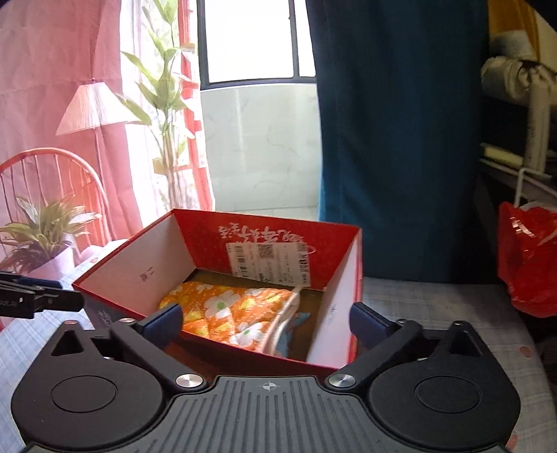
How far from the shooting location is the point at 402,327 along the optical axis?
8.3 cm

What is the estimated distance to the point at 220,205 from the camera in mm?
2126

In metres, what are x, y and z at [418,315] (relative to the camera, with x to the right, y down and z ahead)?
(0.241, 0.112, 0.347)

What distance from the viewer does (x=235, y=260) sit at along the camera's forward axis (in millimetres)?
419

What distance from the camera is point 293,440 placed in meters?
0.038

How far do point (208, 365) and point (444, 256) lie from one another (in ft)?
1.367

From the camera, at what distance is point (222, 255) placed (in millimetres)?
425

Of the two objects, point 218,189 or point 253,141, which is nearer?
point 253,141

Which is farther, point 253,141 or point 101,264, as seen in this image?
point 253,141

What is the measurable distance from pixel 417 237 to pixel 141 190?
72.7 centimetres

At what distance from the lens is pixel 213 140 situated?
1.883 m

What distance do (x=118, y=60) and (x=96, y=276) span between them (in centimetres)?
61.3

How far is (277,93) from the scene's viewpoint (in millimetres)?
1704

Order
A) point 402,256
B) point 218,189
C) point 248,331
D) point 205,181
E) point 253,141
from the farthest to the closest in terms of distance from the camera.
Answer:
point 218,189 → point 253,141 → point 205,181 → point 402,256 → point 248,331

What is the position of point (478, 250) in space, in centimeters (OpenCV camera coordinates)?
(39.2, 1.3, 36.0)

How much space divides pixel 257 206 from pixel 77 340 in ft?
6.812

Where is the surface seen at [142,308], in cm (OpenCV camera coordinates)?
(-17.7, 9.2, 33.6)

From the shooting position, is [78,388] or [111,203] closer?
[78,388]

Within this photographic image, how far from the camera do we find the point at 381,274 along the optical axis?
452mm

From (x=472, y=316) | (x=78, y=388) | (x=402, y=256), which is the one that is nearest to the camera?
(x=78, y=388)

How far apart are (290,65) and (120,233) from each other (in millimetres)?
1779

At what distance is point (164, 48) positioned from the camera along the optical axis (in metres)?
0.628

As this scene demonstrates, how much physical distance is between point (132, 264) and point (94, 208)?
361 mm
